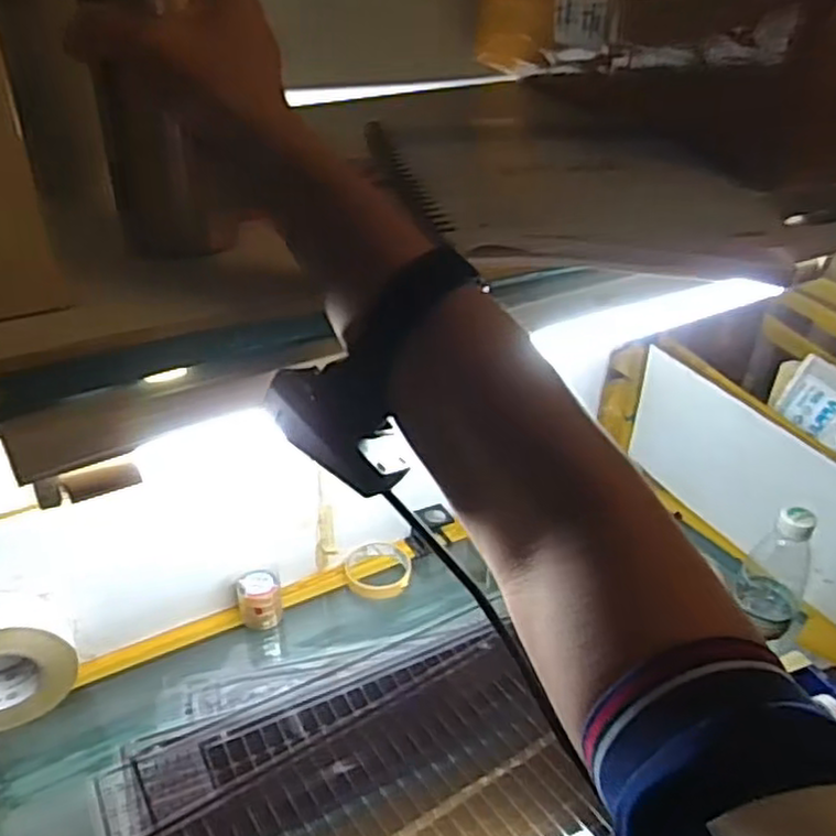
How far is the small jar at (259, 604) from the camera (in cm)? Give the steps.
Edges: (259, 570), (259, 631)
True span ~ 7.3 cm
Span in pixels = 631 - 570 = 61 px
Focal length ~ 770 px
Distance from the camera = focal length * true span / span in pixels = 770 * 7.3 / 61 = 92.1 cm
